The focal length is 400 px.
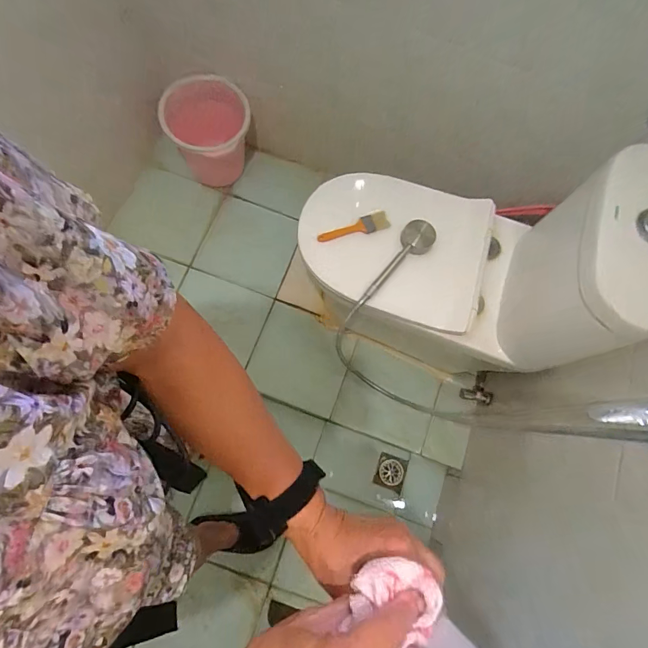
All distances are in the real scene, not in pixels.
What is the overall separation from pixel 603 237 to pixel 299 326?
2.749 feet

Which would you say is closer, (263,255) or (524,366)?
(524,366)

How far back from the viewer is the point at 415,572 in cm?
29.6

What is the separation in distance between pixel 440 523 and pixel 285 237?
1.03 m

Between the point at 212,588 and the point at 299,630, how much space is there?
107.8cm

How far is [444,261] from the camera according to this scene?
99.3 cm

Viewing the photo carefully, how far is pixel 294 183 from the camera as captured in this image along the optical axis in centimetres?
162.0

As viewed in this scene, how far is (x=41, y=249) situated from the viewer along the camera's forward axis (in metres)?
0.18

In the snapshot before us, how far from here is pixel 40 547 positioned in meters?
0.21

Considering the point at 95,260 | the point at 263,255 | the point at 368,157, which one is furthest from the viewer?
the point at 368,157

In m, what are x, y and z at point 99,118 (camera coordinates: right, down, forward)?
(-0.721, -0.658, 1.290)

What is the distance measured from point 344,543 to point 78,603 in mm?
189

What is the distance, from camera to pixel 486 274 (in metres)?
0.99

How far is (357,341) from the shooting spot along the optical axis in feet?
4.19

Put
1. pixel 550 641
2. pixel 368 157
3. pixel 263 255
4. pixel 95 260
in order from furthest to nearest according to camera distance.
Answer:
pixel 368 157 → pixel 263 255 → pixel 550 641 → pixel 95 260

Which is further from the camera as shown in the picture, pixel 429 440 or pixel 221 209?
pixel 221 209

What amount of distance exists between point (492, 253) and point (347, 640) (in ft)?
3.14

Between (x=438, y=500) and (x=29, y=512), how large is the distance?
128.4 cm

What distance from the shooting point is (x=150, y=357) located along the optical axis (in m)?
0.32

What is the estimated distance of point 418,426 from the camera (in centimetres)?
123.1

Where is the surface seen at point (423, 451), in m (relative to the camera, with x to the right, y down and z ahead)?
(0.316, 0.406, 1.282)

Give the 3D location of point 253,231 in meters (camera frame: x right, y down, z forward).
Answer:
(-0.244, -0.316, 1.381)

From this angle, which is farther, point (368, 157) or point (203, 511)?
point (368, 157)
